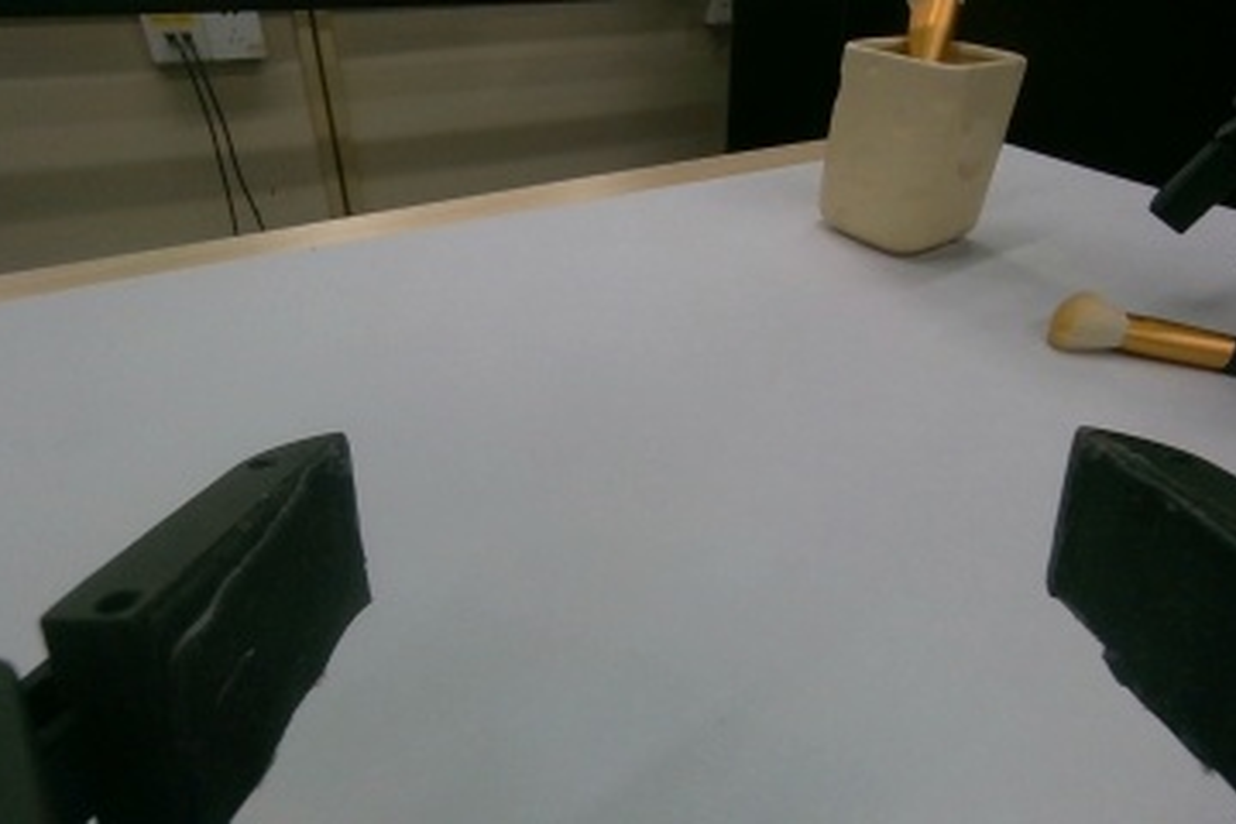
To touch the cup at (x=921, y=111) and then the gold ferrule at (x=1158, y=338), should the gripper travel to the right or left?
right
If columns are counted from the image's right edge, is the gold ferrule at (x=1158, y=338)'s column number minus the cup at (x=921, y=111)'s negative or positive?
negative
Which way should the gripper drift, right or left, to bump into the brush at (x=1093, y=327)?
right
